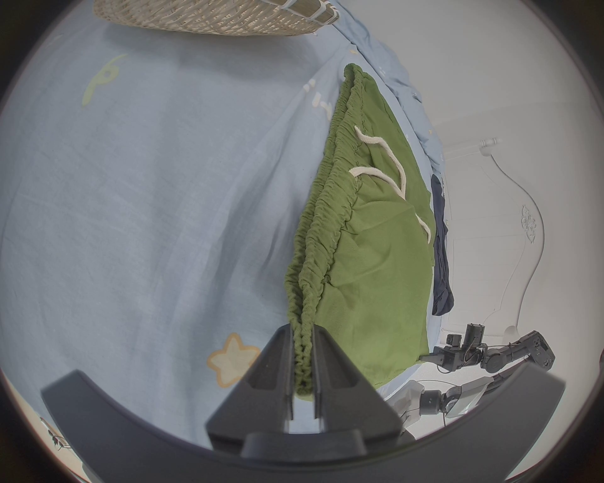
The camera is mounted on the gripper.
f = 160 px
Camera distance of point x=170, y=230? Tell me briefly. About 6.8 cm.
What distance separates point x=168, y=147 from the camera? Answer in a sentence. That's 6.6 cm.
Of point x=245, y=255 and point x=358, y=288, which has the smaller depth? Answer in a sentence. The closer one is point x=245, y=255.
Estimate depth: point x=325, y=125. Tell me briefly. About 14.3 cm from the camera.
farther from camera: point x=192, y=162 than point x=346, y=260? no
